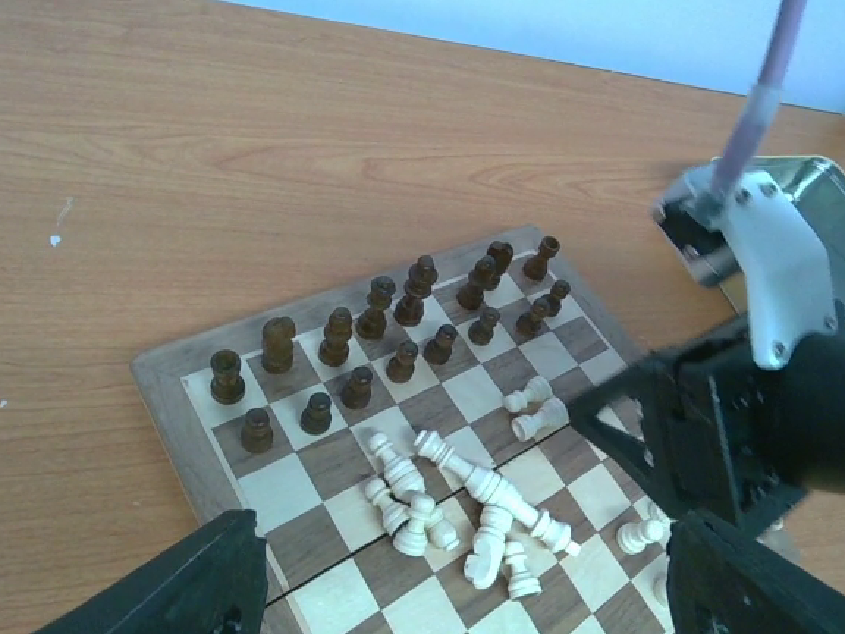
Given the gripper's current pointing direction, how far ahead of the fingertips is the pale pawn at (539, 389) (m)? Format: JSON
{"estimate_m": 0.229}

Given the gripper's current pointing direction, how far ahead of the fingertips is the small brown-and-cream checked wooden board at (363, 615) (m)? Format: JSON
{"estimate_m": 0.111}

